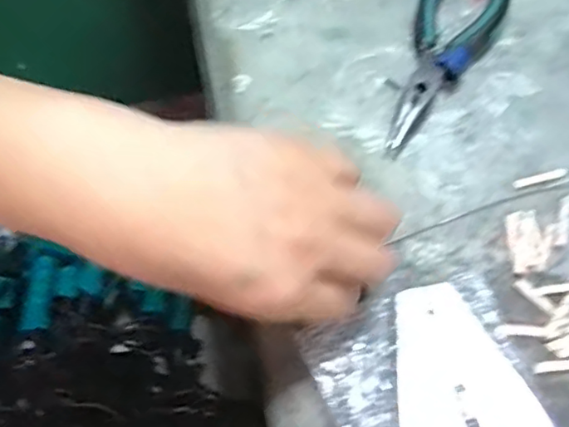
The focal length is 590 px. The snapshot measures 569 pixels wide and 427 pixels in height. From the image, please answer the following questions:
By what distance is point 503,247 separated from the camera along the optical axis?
1.008 ft

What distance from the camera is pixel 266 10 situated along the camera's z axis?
1.266ft

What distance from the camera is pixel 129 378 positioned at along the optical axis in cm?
94.9

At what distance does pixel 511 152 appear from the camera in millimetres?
334

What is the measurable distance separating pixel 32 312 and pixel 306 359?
0.697 meters

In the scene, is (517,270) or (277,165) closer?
(277,165)

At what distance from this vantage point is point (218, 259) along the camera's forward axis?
218 mm

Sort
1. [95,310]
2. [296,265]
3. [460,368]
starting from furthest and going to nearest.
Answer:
[95,310] > [460,368] > [296,265]

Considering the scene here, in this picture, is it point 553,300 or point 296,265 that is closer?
point 296,265

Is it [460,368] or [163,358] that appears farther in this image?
[163,358]

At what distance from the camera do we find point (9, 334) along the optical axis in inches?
35.97

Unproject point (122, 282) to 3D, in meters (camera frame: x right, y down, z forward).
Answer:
(-0.243, 0.103, 0.911)

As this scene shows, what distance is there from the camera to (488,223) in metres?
0.314

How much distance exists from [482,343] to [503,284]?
1.75 inches

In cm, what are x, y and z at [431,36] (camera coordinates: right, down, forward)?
(9.1, -10.9, 35.0)

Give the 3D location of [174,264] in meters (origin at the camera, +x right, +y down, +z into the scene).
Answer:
(-0.041, 0.019, 0.221)

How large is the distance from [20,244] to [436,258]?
2.387 feet

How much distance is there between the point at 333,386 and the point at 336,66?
0.197 metres

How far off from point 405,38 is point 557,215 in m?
0.147

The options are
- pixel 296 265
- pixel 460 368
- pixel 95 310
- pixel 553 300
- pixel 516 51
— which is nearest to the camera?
pixel 296 265

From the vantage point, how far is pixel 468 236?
31.2 cm

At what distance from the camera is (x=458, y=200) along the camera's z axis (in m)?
0.321

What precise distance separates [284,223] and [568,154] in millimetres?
203
